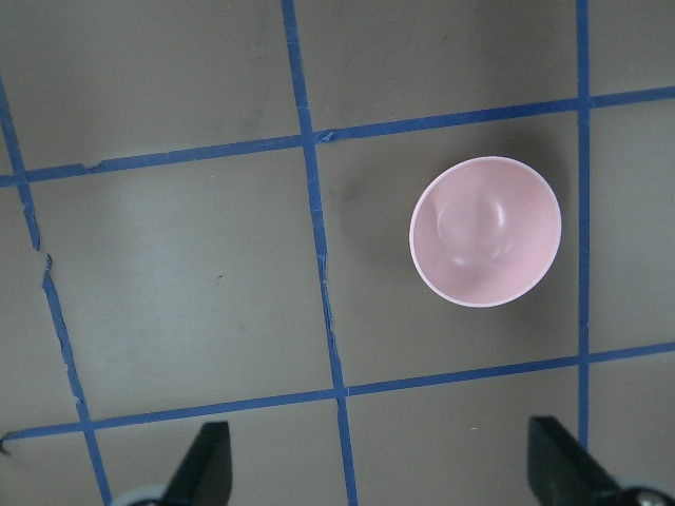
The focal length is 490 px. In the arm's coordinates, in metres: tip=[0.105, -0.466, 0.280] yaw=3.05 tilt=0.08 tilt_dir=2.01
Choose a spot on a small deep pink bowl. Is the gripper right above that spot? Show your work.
Small deep pink bowl: pixel (486, 226)
Spot straight below the gripper: (342, 265)
Gap right in the image ≈ 0.128 m
Gap up in the image ≈ 0.033 m
Image right, in the arm's axes = (cos(yaw), sin(yaw)) = (cos(3.05), sin(3.05)) = (-0.996, 0.091)
Image up, in the arm's axes = (-sin(yaw), cos(yaw)) = (-0.091, -0.996)
Move = gap right * image right + gap up * image up = 0.128 * (-0.996, 0.091) + 0.033 * (-0.091, -0.996) = (-0.130, -0.021) m
Target = tip + move = (0.105, -0.466) + (-0.130, -0.021) = (-0.025, -0.487) m
Distance to move = sqrt((-0.130)^2 + (-0.021)^2) = 0.132 m
Lined up (within 0.02 m)? 0.132 >= 0.02, so no
